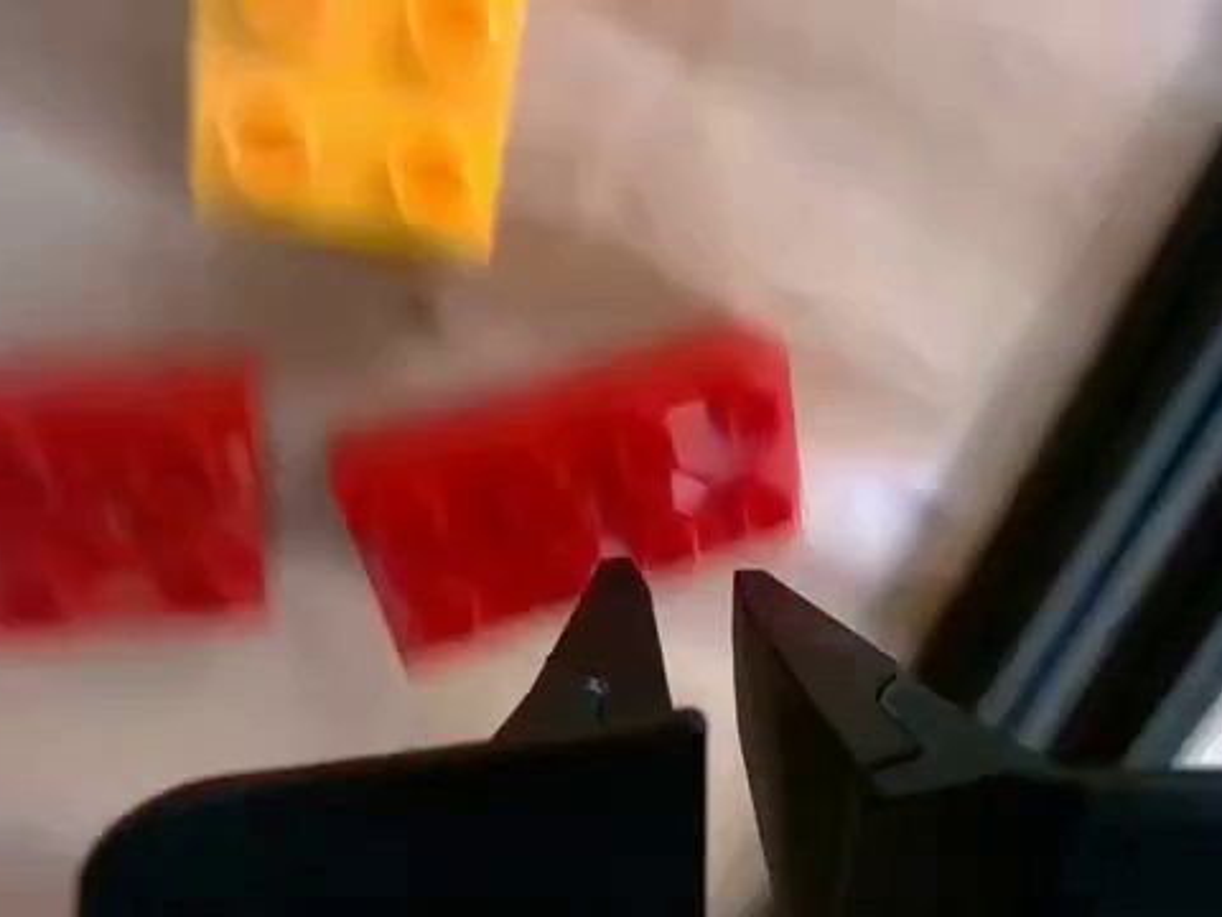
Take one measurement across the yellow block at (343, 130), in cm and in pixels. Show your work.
Real size ~ 3.3 cm
Edges: (189, 127), (510, 134)
Size in pixels = sqrt((510 - 189)**2 + (134 - 127)**2) = 321 px
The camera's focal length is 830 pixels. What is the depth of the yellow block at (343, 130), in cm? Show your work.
Distance = focal length * real size / size in pixels = 830 * 3.3 / 321 = 8.5 cm
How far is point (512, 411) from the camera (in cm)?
12.2
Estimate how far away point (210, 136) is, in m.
0.085
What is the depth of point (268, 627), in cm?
12.7
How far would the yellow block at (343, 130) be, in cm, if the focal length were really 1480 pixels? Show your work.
Distance = focal length * real size / size in pixels = 1480 * 3.3 / 321 = 15.2 cm
